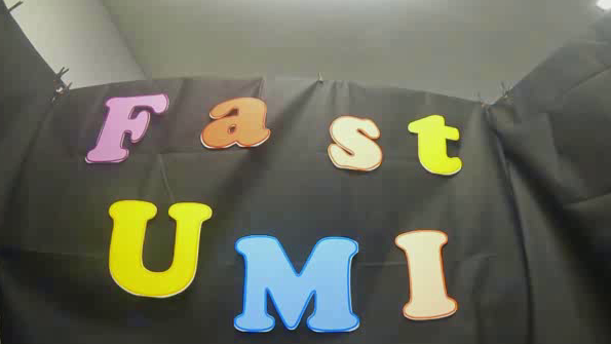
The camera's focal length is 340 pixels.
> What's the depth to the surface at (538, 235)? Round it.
Around 29 in.
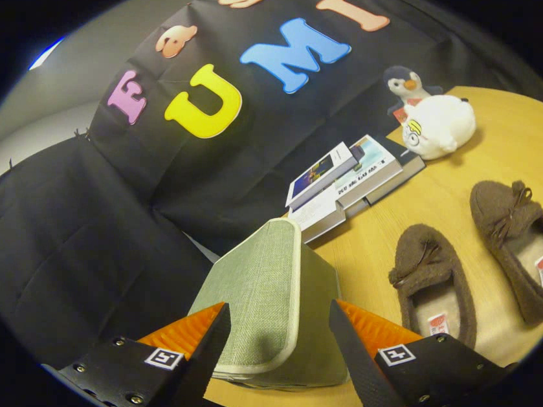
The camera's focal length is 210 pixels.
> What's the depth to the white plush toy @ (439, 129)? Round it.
Around 12 in.
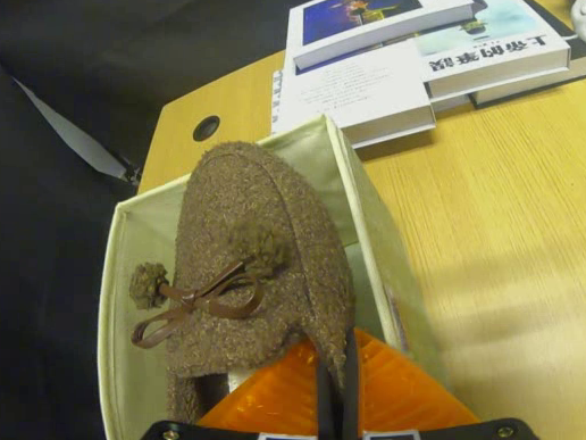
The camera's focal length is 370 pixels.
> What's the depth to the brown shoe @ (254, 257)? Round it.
Around 6 in.
